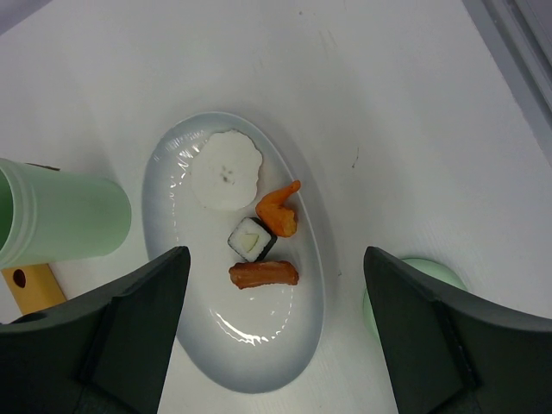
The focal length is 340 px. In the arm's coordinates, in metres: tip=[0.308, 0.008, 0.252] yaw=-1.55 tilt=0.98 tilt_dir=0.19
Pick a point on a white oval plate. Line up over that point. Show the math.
White oval plate: at (252, 338)
Where the gripper would land: (330, 246)
Offset right in the picture ≈ -0.091 m
Offset up in the picture ≈ -0.105 m
Picture right, in the arm's axes = (cos(yaw), sin(yaw)) = (cos(-1.55), sin(-1.55)) = (0.021, -1.000)
Picture up, in the arm's axes = (-sin(yaw), cos(yaw)) = (1.000, 0.021)
Move = offset right · picture right + offset up · picture up = -0.091 · (0.021, -1.000) + (-0.105) · (1.000, 0.021) = (-0.107, 0.089) m
Target = tip + move = (0.308, 0.008) + (-0.107, 0.089) = (0.201, 0.097) m
Distance to move = √((-0.107)² + 0.089²) = 0.139 m
Already lined up (within 0.02 m)? 0.139 ≥ 0.02, so no
